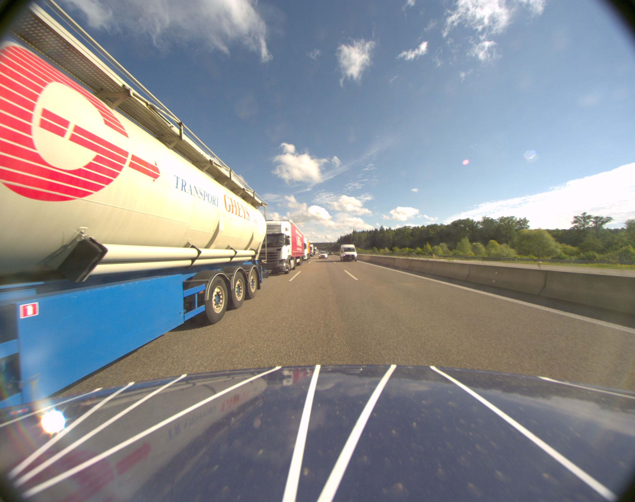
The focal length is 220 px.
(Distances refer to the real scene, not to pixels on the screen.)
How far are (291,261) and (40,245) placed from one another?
1602 centimetres

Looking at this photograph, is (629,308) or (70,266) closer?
(70,266)

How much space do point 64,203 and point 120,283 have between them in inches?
44.3

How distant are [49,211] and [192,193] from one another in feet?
7.22

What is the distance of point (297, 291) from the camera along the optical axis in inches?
374

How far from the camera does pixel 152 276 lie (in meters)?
3.33

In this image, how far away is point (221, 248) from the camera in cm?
560

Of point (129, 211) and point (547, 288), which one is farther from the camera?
point (547, 288)

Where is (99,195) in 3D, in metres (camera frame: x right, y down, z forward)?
(-2.29, -0.60, 2.32)

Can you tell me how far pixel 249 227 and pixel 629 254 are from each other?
166ft

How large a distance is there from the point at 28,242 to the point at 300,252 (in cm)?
2250

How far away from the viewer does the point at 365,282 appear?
11992 mm

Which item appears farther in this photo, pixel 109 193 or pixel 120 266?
pixel 120 266

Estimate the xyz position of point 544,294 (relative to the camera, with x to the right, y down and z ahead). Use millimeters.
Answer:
(6840, 1241, 6759)

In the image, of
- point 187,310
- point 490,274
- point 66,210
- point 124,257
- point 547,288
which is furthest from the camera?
point 490,274

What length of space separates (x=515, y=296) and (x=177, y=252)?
33.1ft

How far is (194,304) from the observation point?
423 cm

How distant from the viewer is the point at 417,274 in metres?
14.7

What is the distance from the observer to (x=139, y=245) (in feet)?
10.1

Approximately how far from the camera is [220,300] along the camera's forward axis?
520 centimetres

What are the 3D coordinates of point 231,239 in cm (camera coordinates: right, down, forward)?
(-231, -37, 587)

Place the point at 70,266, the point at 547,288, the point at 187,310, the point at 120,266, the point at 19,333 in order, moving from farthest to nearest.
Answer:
the point at 547,288 > the point at 187,310 > the point at 120,266 > the point at 70,266 > the point at 19,333

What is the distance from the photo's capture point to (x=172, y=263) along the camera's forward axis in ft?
11.7
